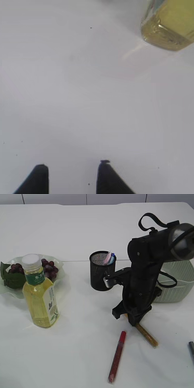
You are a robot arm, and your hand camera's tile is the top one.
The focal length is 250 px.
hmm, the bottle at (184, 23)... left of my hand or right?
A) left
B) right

B) right

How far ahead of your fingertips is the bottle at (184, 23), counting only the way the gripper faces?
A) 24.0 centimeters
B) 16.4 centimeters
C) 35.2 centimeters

B) 16.4 centimeters

